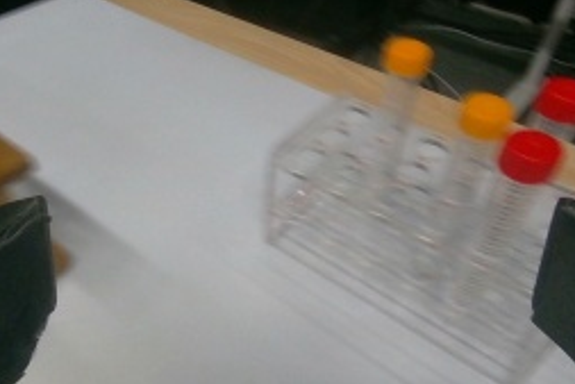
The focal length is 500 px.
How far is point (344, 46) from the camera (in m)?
1.74
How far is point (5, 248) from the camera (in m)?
0.07
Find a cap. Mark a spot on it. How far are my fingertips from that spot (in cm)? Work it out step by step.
Where the fingertips would meet: pixel (281, 216), depth: about 11.2 cm
Cap: pixel (532, 153), depth: about 17.7 cm
Forward = object depth - fingertip depth = 17.7 - 11.2 = 6.5 cm
Right of the fingertips: about 9.6 cm
Down from the fingertips: about -1.9 cm
Straight-line distance = sqrt(forward^2 + right^2 + down^2) = sqrt(6.5^2 + 9.6^2 + (-1.9)^2) = 11.7 cm
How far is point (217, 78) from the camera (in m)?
0.46
